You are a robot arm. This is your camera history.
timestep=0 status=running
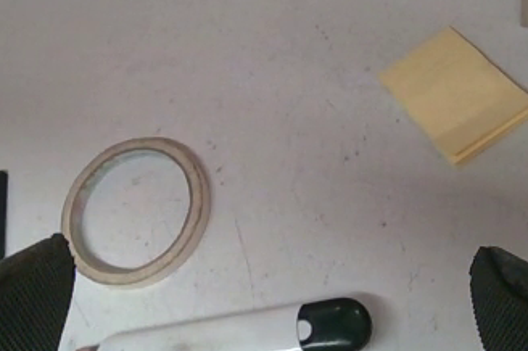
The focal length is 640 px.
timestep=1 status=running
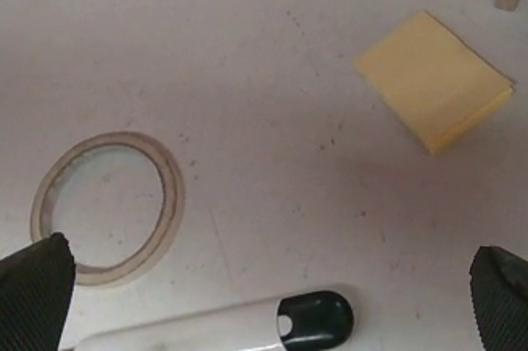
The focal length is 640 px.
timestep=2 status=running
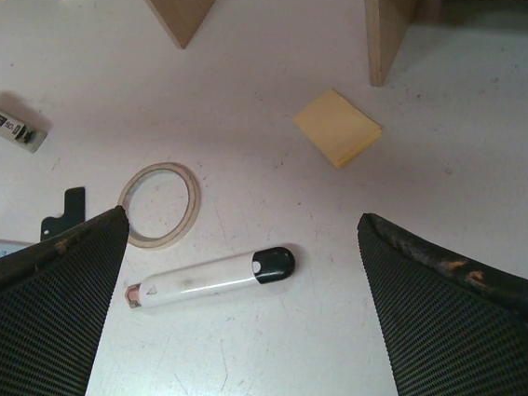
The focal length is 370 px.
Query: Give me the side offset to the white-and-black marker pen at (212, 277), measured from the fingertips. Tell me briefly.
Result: Best guess: 29 millimeters to the left.
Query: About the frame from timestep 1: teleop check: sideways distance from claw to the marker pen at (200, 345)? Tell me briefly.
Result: Best guess: 37 millimeters to the left.
